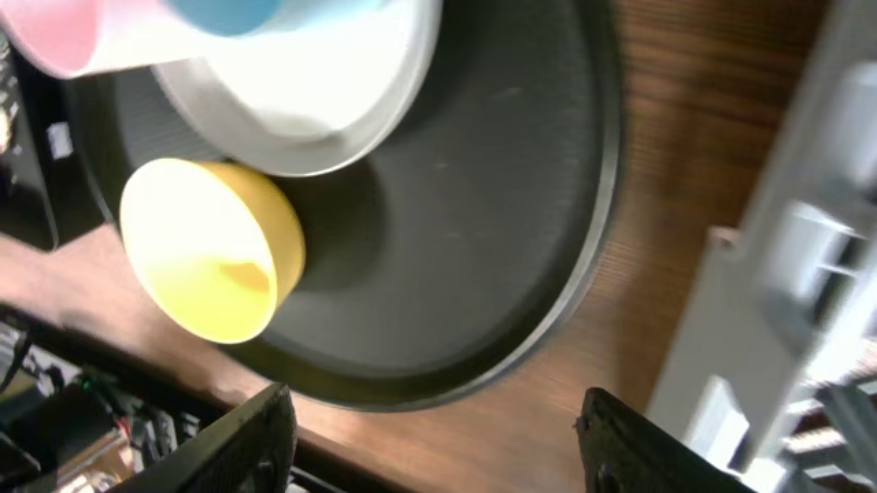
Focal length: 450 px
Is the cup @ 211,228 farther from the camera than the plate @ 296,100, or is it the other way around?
the cup
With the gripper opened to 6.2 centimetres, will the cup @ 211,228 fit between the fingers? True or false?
false
